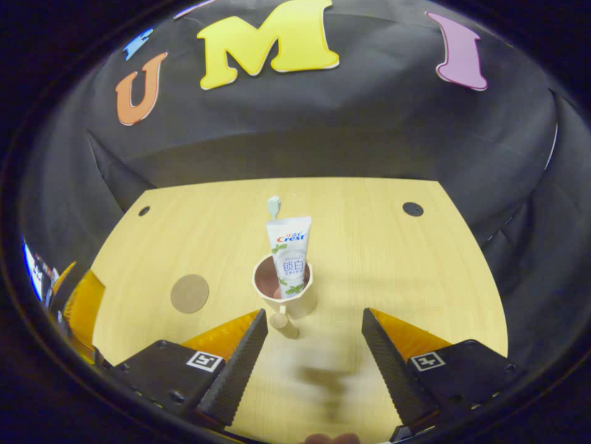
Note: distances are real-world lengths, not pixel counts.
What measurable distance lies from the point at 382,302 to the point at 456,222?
31.2 centimetres

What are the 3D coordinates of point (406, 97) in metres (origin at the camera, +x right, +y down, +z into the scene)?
(0.241, -0.328, 0.315)

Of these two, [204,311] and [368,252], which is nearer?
[204,311]

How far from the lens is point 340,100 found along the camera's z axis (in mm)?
364

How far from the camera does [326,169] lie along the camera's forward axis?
53.7 centimetres

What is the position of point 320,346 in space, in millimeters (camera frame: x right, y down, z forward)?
(31, 204, 233)

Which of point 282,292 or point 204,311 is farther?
point 204,311

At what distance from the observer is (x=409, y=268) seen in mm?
310

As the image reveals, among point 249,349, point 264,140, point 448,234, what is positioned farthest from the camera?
point 264,140

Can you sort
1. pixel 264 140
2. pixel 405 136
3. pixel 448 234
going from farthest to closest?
pixel 264 140, pixel 405 136, pixel 448 234

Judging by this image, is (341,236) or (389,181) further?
(389,181)

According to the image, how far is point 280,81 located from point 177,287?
0.554 m

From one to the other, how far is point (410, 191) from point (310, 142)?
312 millimetres

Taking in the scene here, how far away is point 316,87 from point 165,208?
58.6 centimetres

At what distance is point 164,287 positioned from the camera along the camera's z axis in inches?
13.14

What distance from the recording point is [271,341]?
247 mm

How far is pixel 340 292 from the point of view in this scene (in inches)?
11.84

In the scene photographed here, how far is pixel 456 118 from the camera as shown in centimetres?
30.7

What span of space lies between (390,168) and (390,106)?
207mm

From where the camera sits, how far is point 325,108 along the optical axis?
38.9cm

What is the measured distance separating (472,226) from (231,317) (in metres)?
0.811

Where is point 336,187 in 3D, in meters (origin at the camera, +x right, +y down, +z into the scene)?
(0.109, -0.105, 0.522)

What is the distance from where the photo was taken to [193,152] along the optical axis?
1.711 ft
